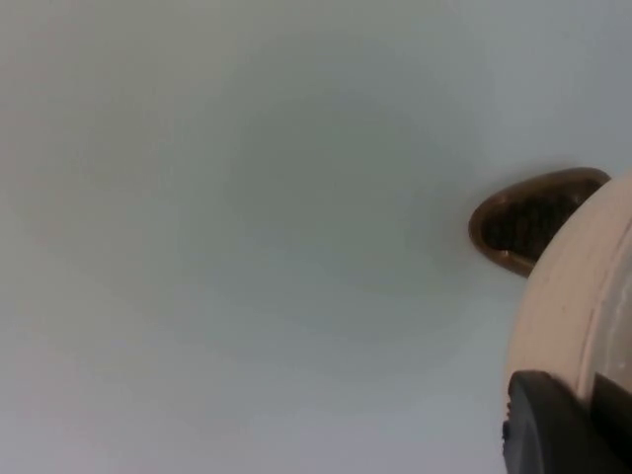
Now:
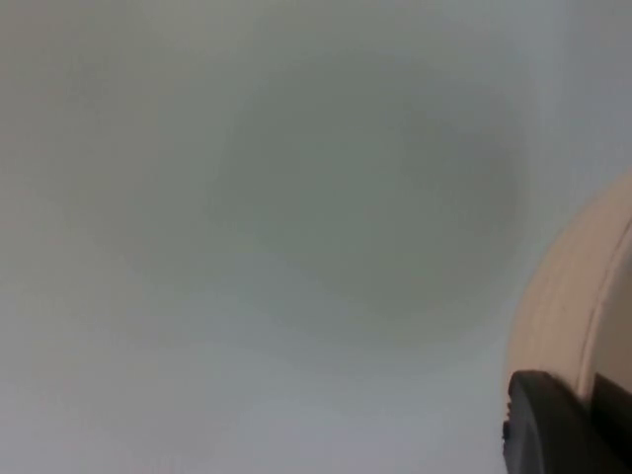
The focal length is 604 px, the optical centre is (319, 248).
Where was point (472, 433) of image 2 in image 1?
hidden
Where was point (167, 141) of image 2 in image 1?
[278, 195]
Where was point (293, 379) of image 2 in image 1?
[370, 388]
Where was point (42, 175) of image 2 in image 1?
[186, 218]
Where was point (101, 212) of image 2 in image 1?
[227, 247]
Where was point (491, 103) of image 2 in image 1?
[533, 172]
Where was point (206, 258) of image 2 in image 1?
[304, 286]
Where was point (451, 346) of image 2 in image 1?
[501, 369]
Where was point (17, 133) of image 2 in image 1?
[170, 186]
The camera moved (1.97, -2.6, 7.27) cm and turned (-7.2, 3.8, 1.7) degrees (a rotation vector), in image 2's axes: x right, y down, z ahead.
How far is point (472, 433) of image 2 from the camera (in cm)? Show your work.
In image 1: hidden, so can't triangulate
Estimated depth ≈ 30.5 cm
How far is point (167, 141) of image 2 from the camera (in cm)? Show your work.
In image 1: (278, 195)
Lens distortion: small
With the camera's turn undone = (278, 195) rotated by (7.2, -3.8, -1.7) degrees = (234, 118)
Shift in x = 234 - 167 = 67 px
Pixels from centre = 234 - 319 = -85 px
Depth = (focal length * move right - pixels from centre * move ahead) / shift = (604 * 1.97 - (-85) * 7.27) / 67 = (1189.88 - (-617.95)) / 67 = 1807.83 / 67 = 27.0 cm
